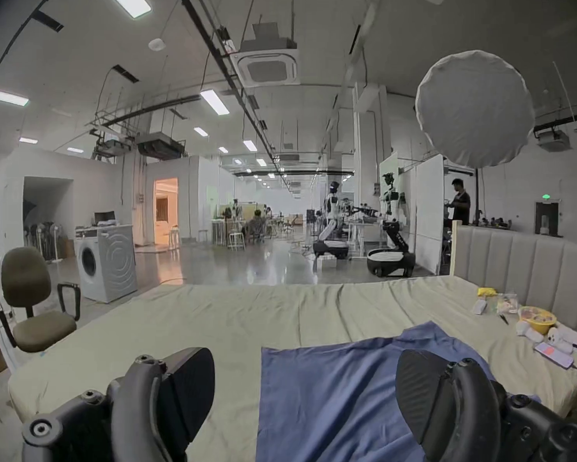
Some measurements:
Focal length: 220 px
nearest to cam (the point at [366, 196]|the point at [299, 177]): The point at [366, 196]
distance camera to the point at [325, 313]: 2.8 feet
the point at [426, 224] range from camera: 9.9 feet
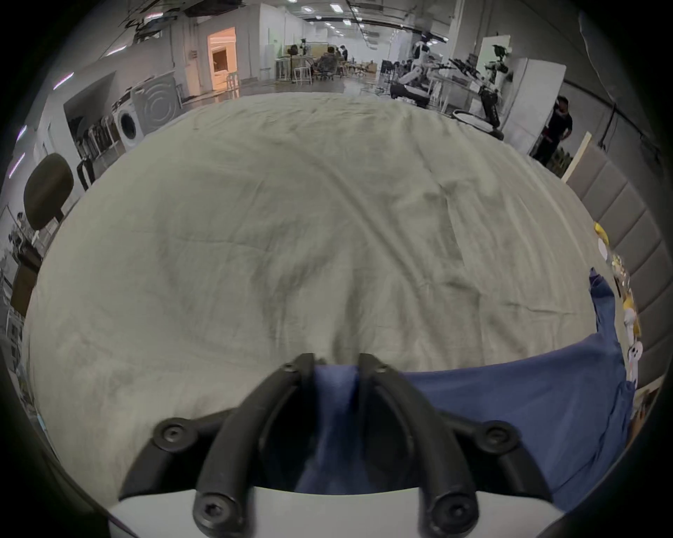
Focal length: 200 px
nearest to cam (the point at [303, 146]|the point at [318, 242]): The point at [318, 242]
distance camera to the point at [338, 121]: 1.0 feet
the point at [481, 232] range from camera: 0.6 feet
